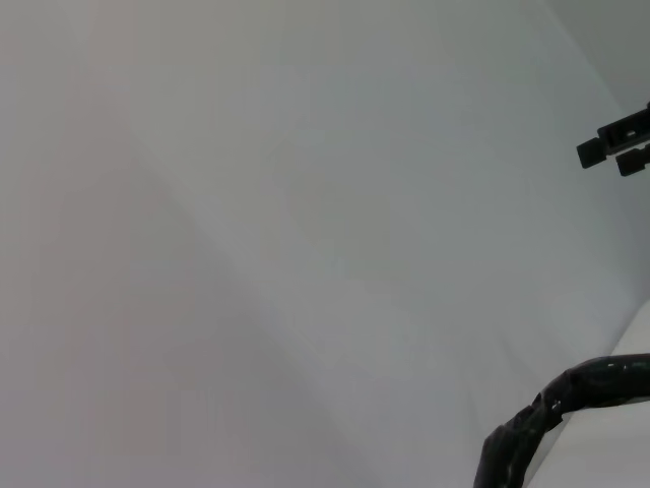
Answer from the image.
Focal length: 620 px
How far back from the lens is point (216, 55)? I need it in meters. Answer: 0.497
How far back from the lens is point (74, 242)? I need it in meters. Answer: 0.392
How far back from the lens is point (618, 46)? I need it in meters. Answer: 0.706
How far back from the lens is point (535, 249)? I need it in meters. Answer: 0.603
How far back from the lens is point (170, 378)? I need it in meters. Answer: 0.392
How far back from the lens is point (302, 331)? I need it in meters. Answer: 0.452
